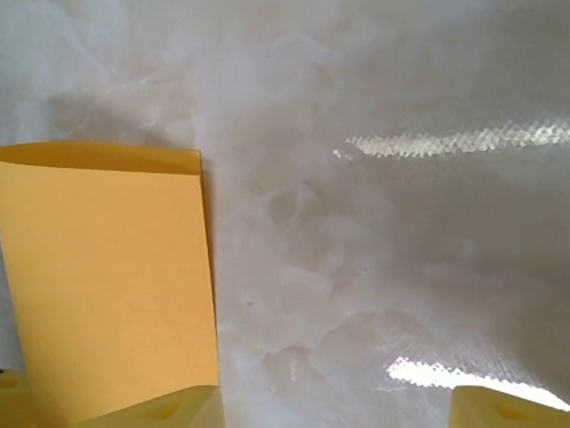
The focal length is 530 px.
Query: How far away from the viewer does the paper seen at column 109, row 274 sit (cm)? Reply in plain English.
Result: I'd say 17.0 cm.
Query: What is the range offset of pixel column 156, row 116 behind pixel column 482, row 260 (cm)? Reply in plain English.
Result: 5.8 cm more distance.
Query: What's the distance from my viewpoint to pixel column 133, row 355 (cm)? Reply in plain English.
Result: 17.5 cm or so.
